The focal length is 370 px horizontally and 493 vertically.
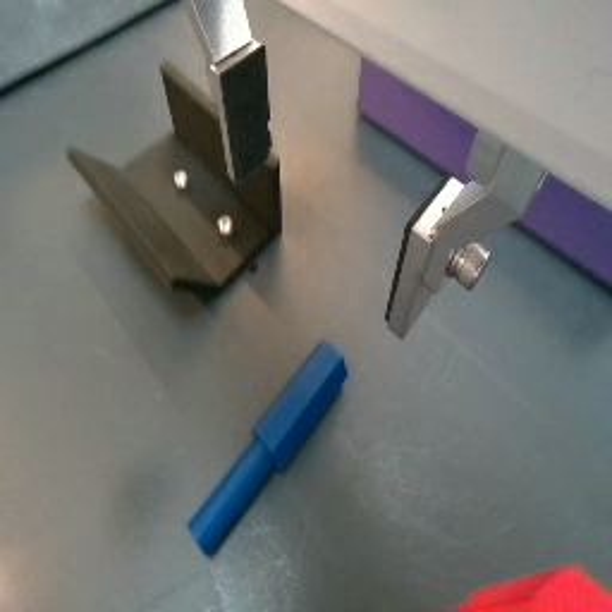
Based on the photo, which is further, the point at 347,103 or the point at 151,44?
the point at 151,44

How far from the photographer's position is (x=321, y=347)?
0.21 m

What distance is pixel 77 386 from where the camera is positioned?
0.22 metres

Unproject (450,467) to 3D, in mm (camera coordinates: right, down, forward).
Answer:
(81, 65, 199)

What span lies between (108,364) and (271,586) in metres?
0.13

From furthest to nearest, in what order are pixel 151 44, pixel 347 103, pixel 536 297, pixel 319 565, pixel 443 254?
pixel 151 44, pixel 347 103, pixel 536 297, pixel 319 565, pixel 443 254

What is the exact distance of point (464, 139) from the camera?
0.874 ft

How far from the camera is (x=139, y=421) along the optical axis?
0.21 meters

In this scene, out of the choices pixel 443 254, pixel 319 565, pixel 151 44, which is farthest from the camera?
pixel 151 44

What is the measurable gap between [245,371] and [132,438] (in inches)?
2.64

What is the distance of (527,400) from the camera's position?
21.5 centimetres

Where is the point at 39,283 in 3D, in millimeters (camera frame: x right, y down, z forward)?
(-174, -11, 248)

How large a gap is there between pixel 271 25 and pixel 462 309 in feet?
0.98

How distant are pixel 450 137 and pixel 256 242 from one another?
0.15 metres

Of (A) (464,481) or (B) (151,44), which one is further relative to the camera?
(B) (151,44)

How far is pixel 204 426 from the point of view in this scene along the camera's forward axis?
20.7 centimetres

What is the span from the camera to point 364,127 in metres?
0.32

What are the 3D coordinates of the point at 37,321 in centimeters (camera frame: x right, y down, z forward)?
(-16.7, 0.8, 23.5)

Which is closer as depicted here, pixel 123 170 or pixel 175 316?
pixel 175 316

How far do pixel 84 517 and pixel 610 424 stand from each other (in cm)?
28.7

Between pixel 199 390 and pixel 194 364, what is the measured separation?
0.045 ft

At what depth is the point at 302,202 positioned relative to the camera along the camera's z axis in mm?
281

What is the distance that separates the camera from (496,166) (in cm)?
8.6
